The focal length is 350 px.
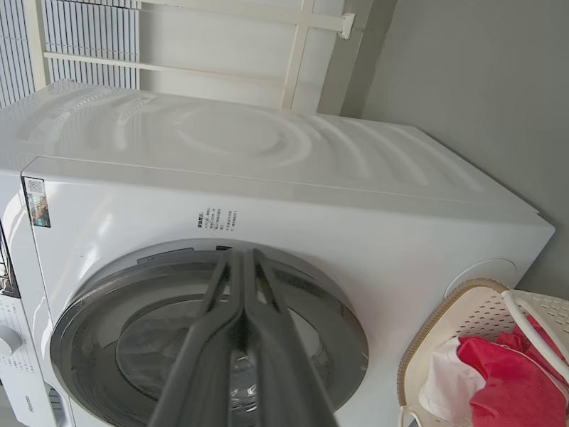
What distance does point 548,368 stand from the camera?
0.445 meters

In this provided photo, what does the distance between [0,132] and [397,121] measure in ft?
2.847

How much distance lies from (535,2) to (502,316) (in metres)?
0.484

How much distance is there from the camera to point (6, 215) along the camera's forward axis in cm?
37.9

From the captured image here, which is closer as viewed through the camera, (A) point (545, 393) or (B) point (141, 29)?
(A) point (545, 393)

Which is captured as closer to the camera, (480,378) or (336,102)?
(480,378)

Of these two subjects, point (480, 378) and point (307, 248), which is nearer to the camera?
point (307, 248)

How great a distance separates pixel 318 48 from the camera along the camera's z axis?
113.7cm

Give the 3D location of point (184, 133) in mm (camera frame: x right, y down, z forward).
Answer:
(-161, -128, 530)

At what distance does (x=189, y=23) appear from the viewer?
1.052 metres

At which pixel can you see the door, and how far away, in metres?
[332,316], 0.470 metres

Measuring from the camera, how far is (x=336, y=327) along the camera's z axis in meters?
0.484

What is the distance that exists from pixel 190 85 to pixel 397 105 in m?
0.669

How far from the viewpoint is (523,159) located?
58.4 centimetres

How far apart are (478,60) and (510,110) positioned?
14.1 centimetres

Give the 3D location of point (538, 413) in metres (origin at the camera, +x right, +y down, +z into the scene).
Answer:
(0.284, 0.225, 0.432)

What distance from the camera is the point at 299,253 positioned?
461mm

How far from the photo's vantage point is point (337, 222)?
1.454 ft
